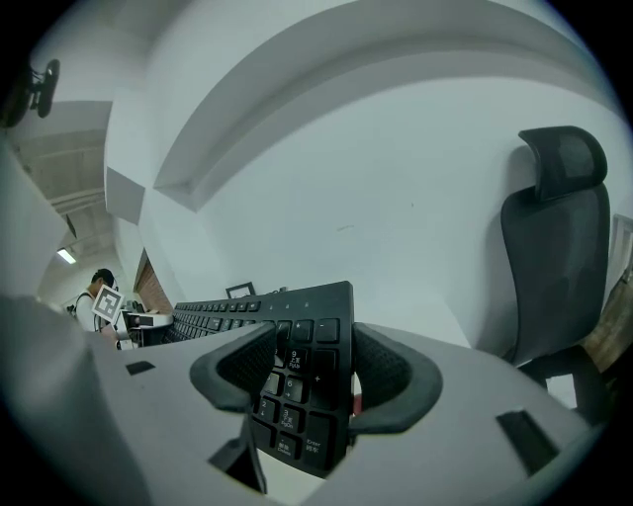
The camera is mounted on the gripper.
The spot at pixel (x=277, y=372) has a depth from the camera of 9.5 cm.
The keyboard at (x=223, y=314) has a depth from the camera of 13.6 cm.
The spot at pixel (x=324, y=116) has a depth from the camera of 31.8 cm.
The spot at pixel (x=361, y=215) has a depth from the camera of 33.8 cm.
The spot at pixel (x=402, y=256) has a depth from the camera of 31.5 cm.
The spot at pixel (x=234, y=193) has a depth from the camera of 45.6 cm.
